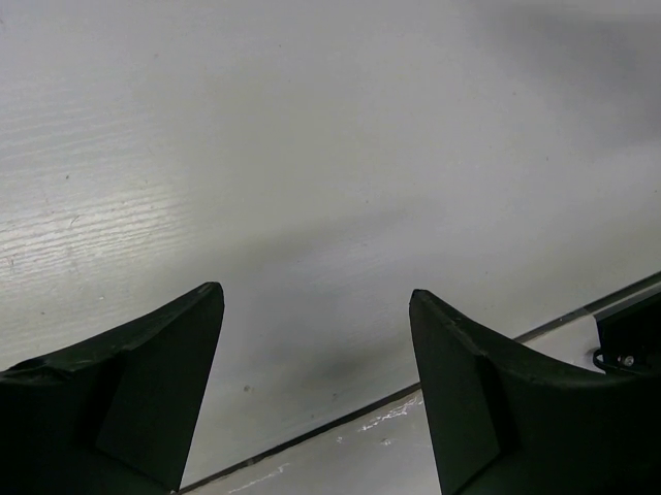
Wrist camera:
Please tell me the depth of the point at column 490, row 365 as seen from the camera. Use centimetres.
around 7.8 centimeters
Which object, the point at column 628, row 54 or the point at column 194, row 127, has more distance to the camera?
the point at column 628, row 54
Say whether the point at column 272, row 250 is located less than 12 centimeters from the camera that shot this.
no
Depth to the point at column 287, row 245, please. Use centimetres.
around 27.1 centimeters
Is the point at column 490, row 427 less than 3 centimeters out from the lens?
no
